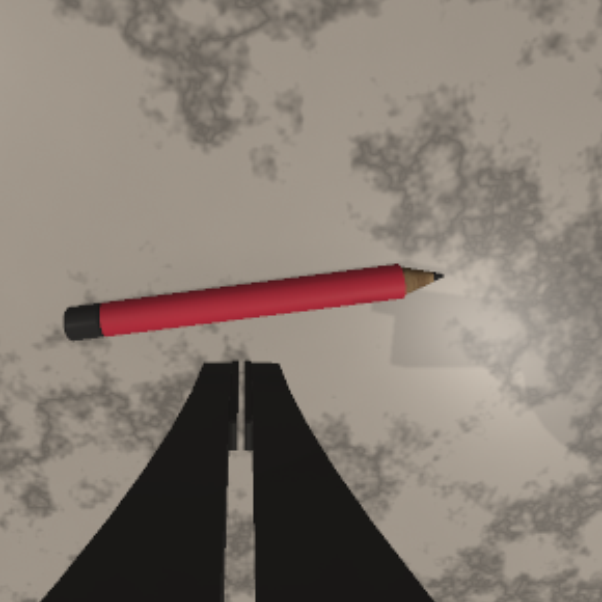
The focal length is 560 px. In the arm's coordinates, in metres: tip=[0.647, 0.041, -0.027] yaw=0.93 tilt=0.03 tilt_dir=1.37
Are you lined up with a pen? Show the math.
Pen: pixel (243, 302)
Where the gripper would land: (237, 277)
Offset right in the picture ~ 0.002 m
Offset up in the picture ~ -0.004 m
Picture right, in the arm's axes = (cos(yaw), sin(yaw)) = (cos(0.93), sin(0.93)) = (0.598, 0.802)
Picture up, in the arm's axes = (-sin(yaw), cos(yaw)) = (-0.802, 0.598)
Move = offset right * picture right + offset up * picture up = 0.002 * (0.598, 0.802) + (-0.004) * (-0.802, 0.598) = (0.004, -0.001) m
New position = tip + move = (0.647, 0.041) + (0.004, -0.001) = (0.651, 0.040) m
Distance to move = sqrt(0.004**2 + (-0.001)**2) = 0.004 m
Lined up (within 0.02 m)? 0.004 < 0.02, so yes
